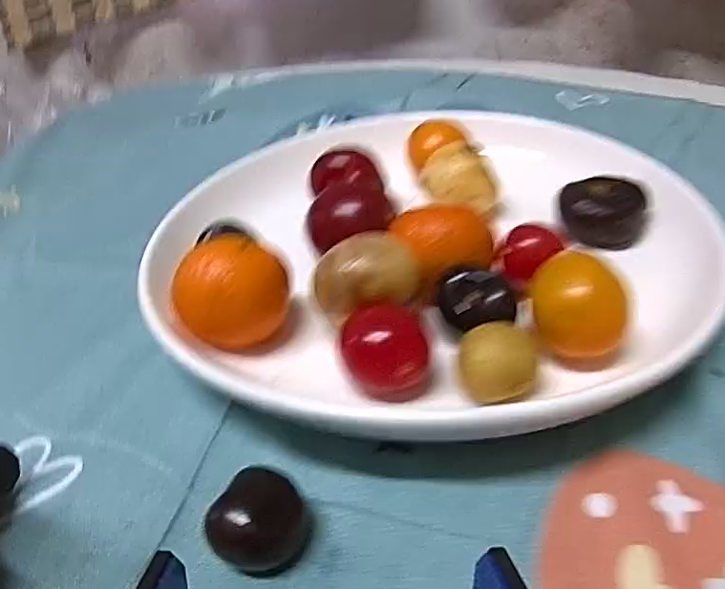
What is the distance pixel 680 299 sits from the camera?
212 mm

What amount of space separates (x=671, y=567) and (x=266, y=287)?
163 millimetres

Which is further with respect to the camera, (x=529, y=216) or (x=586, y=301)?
(x=529, y=216)

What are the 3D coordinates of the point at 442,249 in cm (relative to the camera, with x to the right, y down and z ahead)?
(3.0, -1.8, 22.2)

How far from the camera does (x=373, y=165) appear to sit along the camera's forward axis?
29.0cm

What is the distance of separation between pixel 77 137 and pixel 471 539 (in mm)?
563

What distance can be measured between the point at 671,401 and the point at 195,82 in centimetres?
63.0

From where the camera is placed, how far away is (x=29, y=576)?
15.7cm

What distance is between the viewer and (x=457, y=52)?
1.007 meters

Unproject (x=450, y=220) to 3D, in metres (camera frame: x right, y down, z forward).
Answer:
(0.034, -0.029, 0.226)

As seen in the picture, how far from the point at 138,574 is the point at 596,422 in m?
0.158

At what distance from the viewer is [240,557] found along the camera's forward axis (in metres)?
0.145

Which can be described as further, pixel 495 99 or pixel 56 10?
pixel 56 10

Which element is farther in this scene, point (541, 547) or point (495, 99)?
point (495, 99)

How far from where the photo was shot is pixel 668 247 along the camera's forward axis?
0.245 meters

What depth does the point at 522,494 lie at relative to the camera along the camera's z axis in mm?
165

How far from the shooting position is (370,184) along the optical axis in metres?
0.256
